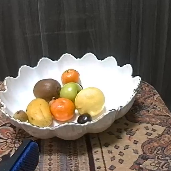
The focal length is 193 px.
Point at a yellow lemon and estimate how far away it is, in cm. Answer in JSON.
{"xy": [90, 101], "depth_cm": 34.1}
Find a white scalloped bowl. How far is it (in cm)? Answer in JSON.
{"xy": [109, 120], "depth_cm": 28.8}
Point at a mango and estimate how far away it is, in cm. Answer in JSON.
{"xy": [39, 112], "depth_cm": 32.5}
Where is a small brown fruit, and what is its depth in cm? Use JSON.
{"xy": [21, 116], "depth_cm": 30.6}
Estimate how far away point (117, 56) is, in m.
0.89
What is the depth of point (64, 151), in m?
0.30
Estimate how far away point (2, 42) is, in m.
0.75
